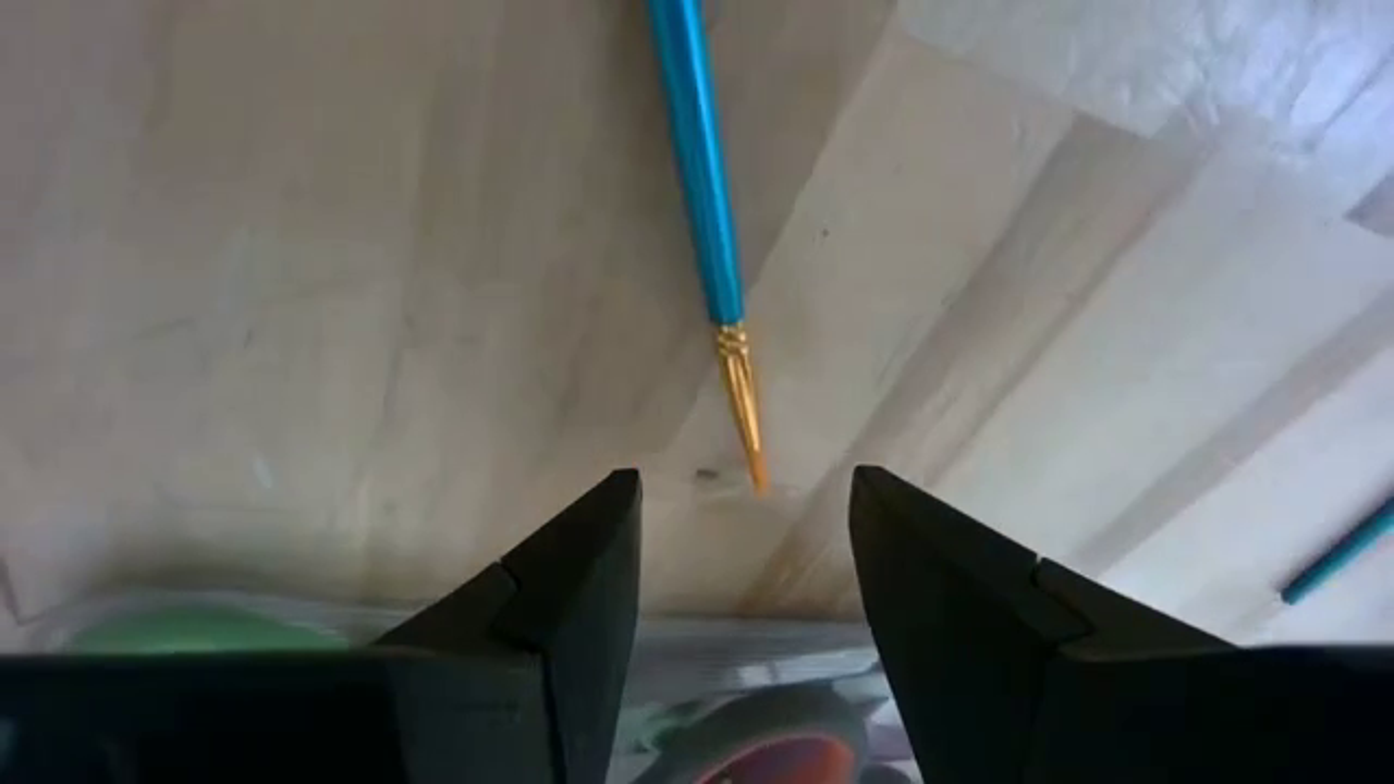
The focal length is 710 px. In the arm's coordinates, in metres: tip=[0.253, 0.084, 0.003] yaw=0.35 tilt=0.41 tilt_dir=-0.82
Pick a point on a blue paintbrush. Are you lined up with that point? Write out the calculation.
Blue paintbrush: pixel (702, 199)
Going straight down, the gripper lands at: (743, 444)
Gap right in the image ≈ -0.008 m
Gap up in the image ≈ 0.047 m
Image right, in the arm's axes = (cos(yaw), sin(yaw)) = (cos(0.35), sin(0.35)) = (0.939, 0.343)
Image up, in the arm's axes = (-sin(yaw), cos(yaw)) = (-0.343, 0.939)
Move = gap right × image right + gap up × image up = -0.008 × (0.939, 0.343) + 0.047 × (-0.343, 0.939) = (-0.024, 0.041) m
New position = tip + move = (0.253, 0.084) + (-0.024, 0.041) = (0.229, 0.125) m
Distance to move = √((-0.024)² + 0.041²) = 0.048 m
Lined up (within 0.02 m)? 0.048 ≥ 0.02, so no
